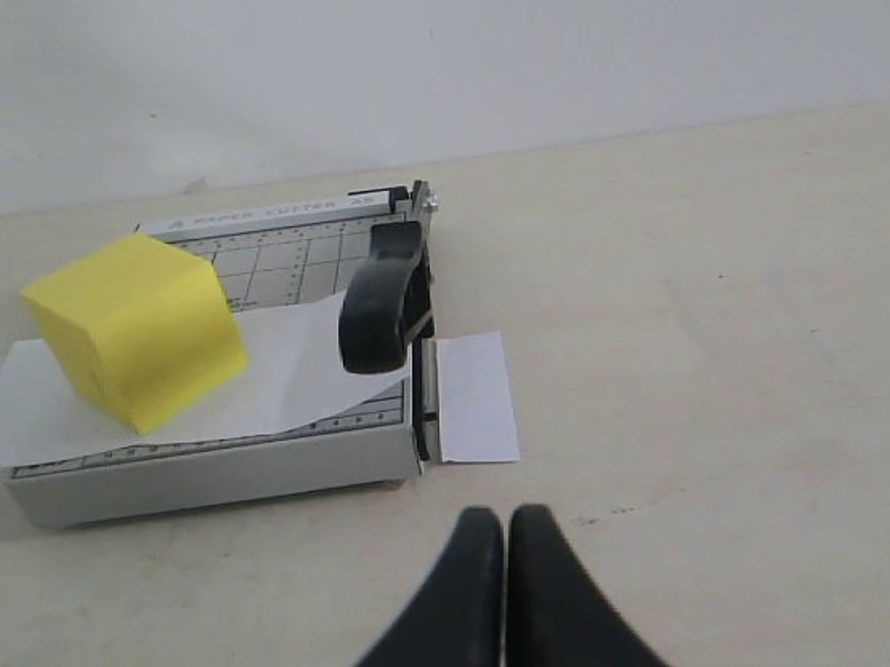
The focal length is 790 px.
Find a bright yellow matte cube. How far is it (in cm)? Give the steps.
Position in the image: (137, 324)
Edge pixels: (101, 248), (181, 407)
Span in the image = √((181 − 101)² + (407 − 248)²) = 178 px
True span ≈ 8.4 cm
Distance from the camera = focal length × true span / span in the image = 790 × 8.4 / 178 = 37.3 cm
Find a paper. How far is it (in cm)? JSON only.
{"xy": [475, 404], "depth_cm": 40.8}
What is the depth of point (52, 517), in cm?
35.9
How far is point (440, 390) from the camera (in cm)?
42.0
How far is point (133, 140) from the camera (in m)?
0.631
